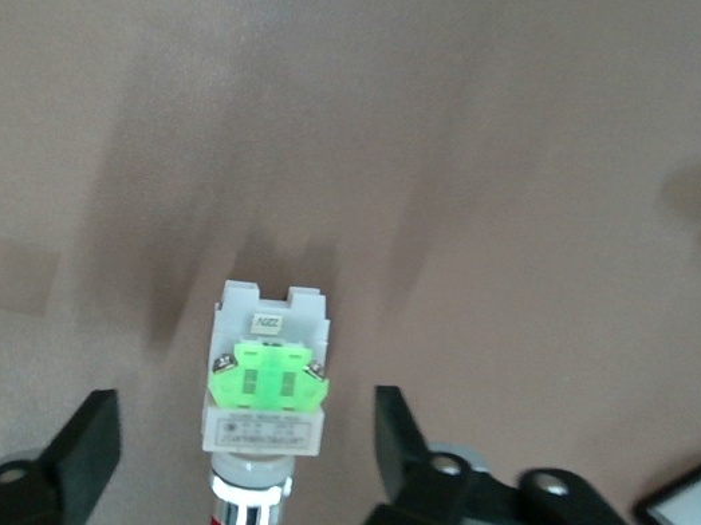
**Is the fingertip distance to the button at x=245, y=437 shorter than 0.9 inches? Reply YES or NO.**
YES

